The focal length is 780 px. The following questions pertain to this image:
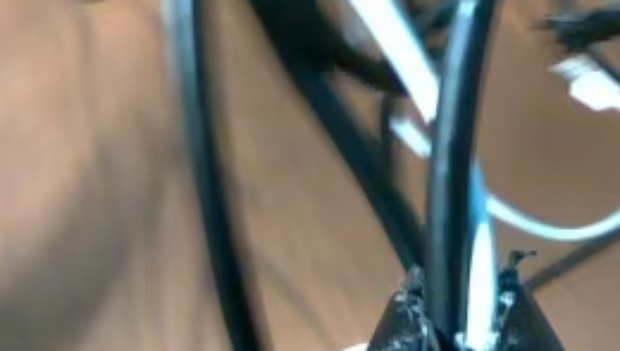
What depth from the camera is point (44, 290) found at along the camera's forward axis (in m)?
0.478

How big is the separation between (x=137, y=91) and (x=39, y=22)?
13.5 centimetres

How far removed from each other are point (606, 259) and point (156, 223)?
25.5 cm

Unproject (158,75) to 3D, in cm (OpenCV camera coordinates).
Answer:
(-9.9, -6.9, 53.8)

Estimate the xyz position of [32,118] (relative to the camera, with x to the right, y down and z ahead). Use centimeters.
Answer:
(-18.5, -4.1, 56.2)

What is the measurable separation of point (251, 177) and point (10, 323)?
0.153m

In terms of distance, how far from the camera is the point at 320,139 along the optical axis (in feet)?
1.503

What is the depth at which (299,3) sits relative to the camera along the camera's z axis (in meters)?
0.118

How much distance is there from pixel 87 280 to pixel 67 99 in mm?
146

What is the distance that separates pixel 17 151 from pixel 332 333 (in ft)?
0.884

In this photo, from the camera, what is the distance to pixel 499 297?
86 mm

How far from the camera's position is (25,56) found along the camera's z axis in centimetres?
60.1

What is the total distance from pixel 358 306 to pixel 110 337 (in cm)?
13.7

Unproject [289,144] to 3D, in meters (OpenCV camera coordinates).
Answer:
(-0.010, -0.019, 0.465)

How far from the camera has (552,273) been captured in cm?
36.5

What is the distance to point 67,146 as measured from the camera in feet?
1.748

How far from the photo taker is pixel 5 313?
18.85 inches

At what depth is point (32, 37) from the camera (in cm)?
61.1
